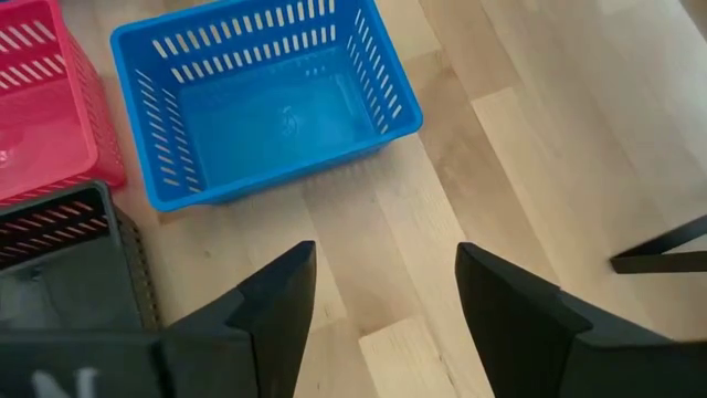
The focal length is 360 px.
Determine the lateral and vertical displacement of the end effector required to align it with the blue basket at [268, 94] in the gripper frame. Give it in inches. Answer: Left: 2.8 inches, up: 1.4 inches.
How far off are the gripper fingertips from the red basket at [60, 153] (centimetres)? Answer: 25.6 centimetres.
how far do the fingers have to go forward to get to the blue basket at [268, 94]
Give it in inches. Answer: 6.8 inches.
